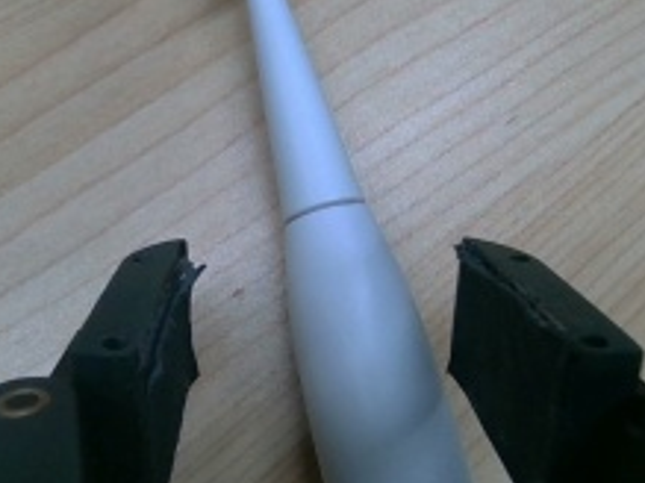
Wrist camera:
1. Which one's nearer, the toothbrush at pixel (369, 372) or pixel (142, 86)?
The toothbrush at pixel (369, 372)
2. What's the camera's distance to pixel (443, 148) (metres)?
Approx. 0.141 m
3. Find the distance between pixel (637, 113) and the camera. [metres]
Approx. 0.149 m
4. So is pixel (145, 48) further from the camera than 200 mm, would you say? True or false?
False
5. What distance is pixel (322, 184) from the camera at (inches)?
Approx. 4.6 in
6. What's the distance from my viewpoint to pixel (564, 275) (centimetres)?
Approx. 13.7 cm
